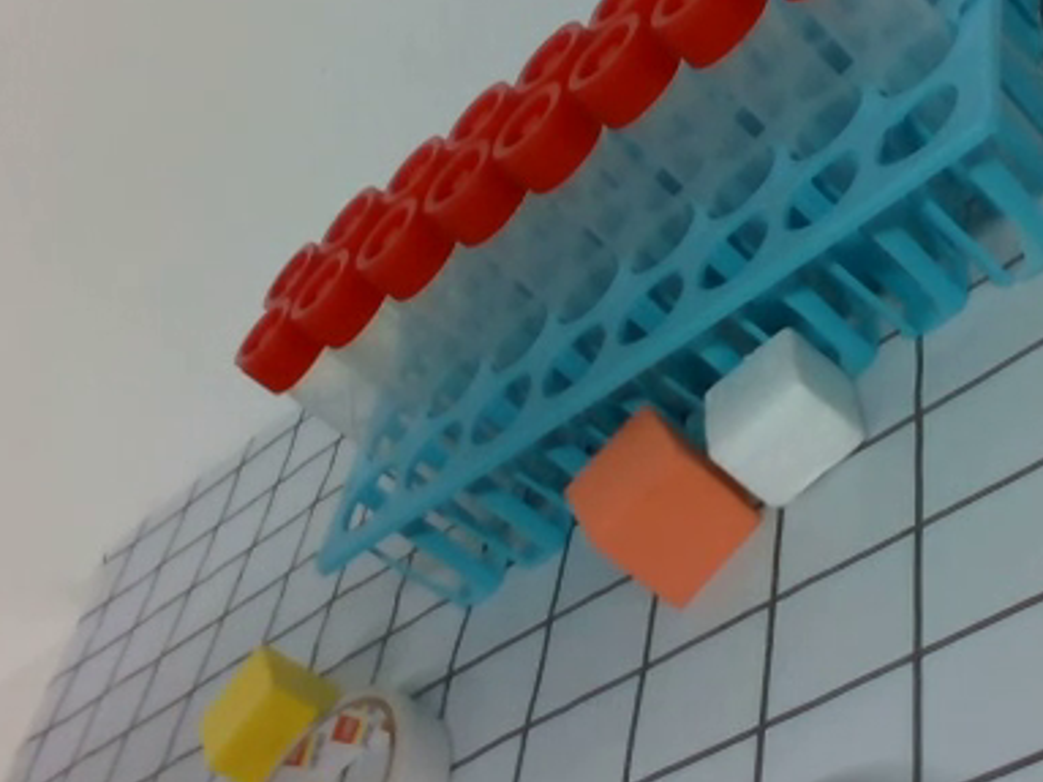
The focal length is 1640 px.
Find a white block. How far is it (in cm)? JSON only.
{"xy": [785, 418], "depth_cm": 42.6}
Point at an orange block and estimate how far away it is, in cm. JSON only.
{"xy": [657, 508], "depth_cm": 43.4}
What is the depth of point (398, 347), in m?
0.51
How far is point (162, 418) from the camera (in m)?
0.83
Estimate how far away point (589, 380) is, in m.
0.46
